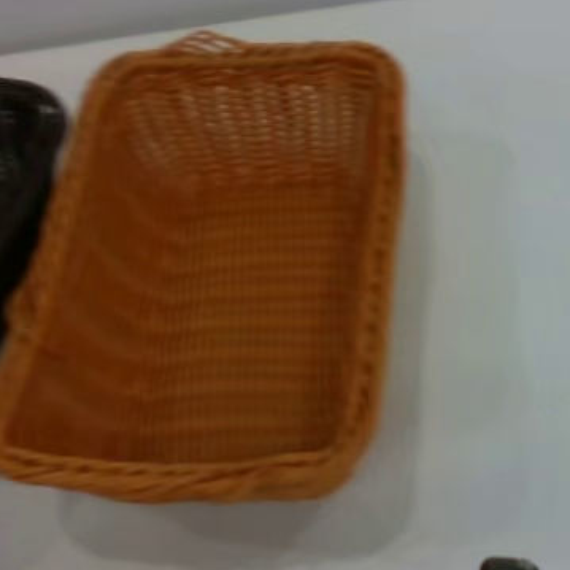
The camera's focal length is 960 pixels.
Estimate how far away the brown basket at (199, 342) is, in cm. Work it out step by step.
True size ≈ 19.5 cm
Edges: (39, 251), (389, 287)
Size in pixels = √((389 - 39)² + (287 - 251)²) = 352 px
Depth = focal length × true size / size in pixels = 960 × 19.5 / 352 = 53.2 cm
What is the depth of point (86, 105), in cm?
58.5
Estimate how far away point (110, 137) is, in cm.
59.3
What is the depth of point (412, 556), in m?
0.495
